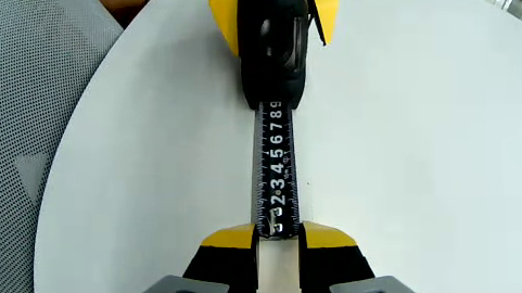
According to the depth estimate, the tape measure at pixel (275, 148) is 5.6 in from the camera.
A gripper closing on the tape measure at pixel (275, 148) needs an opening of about 0.9 in.
